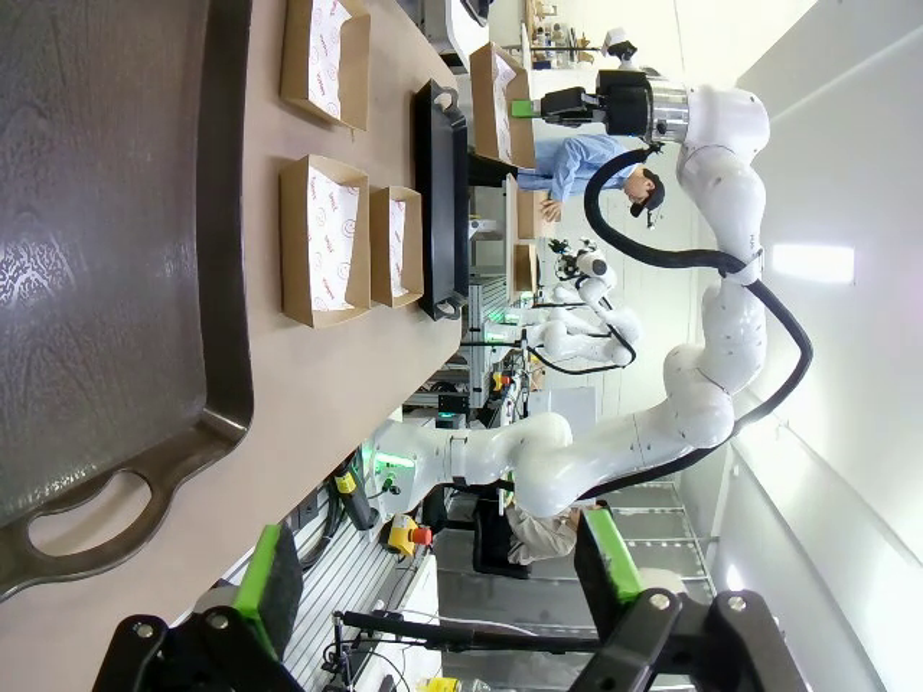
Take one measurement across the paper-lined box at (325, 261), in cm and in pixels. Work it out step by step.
Physical size: about 15.7 cm
Endpoints: (323, 157), (327, 326)
Size in pixels = sqrt((327 - 323)^2 + (326 - 157)^2) = 169 px
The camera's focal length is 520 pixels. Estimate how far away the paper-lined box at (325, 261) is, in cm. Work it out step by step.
Distance = focal length * physical size / size in pixels = 520 * 15.7 / 169 = 48.3 cm
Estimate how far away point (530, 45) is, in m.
3.899
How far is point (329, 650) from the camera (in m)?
0.792
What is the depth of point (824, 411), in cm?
253.2
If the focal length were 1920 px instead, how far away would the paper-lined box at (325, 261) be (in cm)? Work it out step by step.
Distance = focal length * physical size / size in pixels = 1920 * 15.7 / 169 = 178.4 cm
